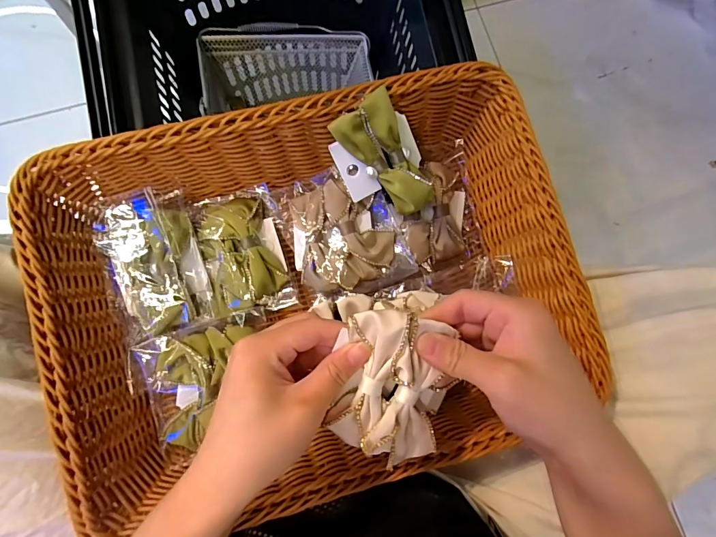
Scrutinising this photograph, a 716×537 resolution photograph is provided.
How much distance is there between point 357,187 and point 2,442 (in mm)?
304

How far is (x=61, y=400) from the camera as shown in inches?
10.20

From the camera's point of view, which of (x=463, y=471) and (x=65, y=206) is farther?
(x=463, y=471)

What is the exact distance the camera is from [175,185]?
0.33m

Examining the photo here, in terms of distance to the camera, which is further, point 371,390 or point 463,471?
point 463,471

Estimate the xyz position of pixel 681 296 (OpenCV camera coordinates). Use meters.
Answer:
(0.290, 0.025, 0.341)

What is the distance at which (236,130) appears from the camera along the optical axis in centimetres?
29.1

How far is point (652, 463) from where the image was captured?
30.6cm

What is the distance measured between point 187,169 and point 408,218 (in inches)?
7.49

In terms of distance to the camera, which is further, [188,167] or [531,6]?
[531,6]

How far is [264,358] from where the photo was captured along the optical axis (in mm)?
206

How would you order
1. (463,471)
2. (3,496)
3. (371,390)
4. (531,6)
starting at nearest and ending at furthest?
(371,390) < (3,496) < (463,471) < (531,6)

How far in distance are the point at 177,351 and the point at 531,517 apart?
31.5cm

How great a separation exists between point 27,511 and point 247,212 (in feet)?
0.84

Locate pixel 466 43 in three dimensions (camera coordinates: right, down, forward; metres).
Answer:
(0.112, -0.233, 0.394)

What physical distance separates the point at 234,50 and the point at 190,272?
1.335ft

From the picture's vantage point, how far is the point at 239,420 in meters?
0.20

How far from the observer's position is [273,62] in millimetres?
624

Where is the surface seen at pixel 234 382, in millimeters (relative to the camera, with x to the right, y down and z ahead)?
(-67, 62, 206)

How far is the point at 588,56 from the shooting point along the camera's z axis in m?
0.82

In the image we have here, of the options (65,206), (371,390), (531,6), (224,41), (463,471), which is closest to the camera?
(371,390)

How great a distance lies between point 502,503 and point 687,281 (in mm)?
262

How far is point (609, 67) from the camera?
83.2cm
